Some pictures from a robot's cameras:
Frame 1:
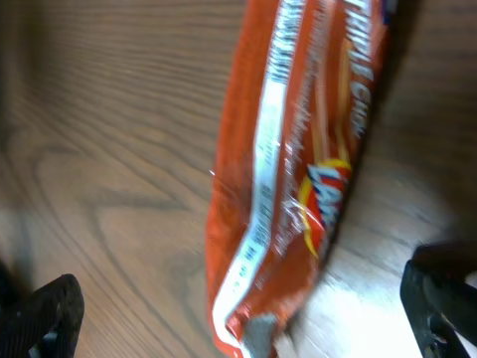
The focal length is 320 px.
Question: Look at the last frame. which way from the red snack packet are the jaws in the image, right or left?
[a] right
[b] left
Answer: [b] left

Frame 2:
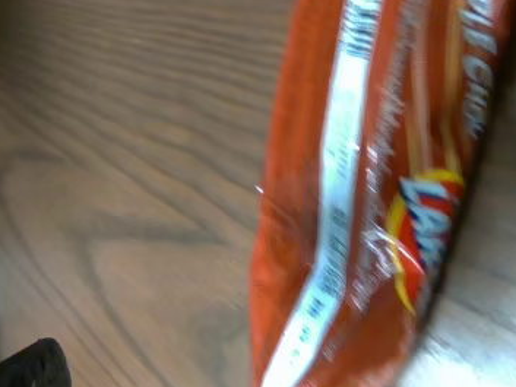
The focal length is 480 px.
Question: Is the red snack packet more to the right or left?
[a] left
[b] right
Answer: [b] right

